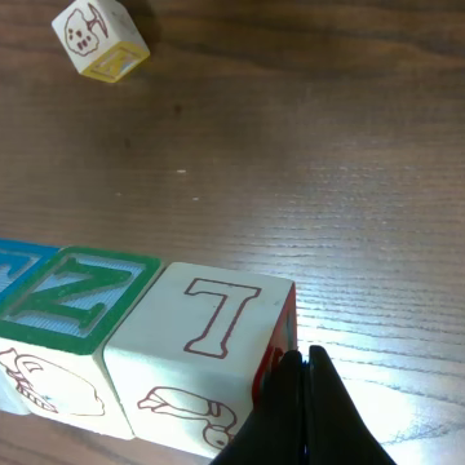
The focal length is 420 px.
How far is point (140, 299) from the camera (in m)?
0.088
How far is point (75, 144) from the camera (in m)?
0.253
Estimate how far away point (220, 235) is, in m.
0.242
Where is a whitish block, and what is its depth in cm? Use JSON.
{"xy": [206, 335], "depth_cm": 8.0}
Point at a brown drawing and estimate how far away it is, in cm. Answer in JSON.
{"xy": [173, 402], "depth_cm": 8.0}
